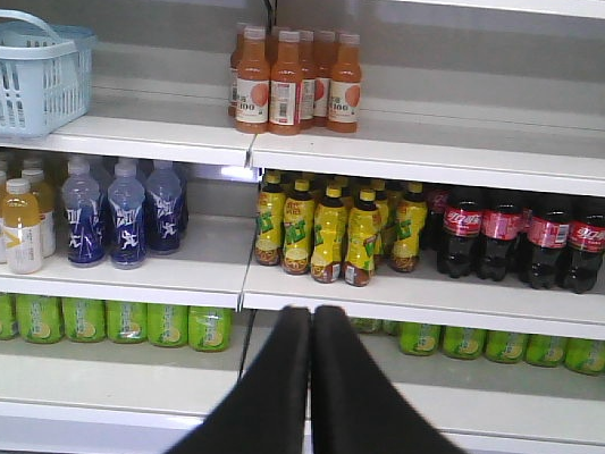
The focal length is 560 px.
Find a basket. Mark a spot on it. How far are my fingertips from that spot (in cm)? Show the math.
Where the fingertips would meet: pixel (312, 348), depth ≈ 12.0 cm
Basket: pixel (20, 74), depth ≈ 90.0 cm
Ahead = object depth - fingertip depth = 90.0 - 12.0 = 78.0 cm
Right of the fingertips ≈ -46.1 cm
Down from the fingertips ≈ -24.3 cm
Straight-line distance = √(ahead² + right² + down²) = √(78.0² + (-46.1)² + (-24.3)²) = 93.8 cm
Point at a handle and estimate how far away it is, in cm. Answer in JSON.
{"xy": [40, 23], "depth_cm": 89.3}
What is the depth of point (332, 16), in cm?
125.6
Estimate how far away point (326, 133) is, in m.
1.161
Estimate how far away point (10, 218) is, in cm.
106.7
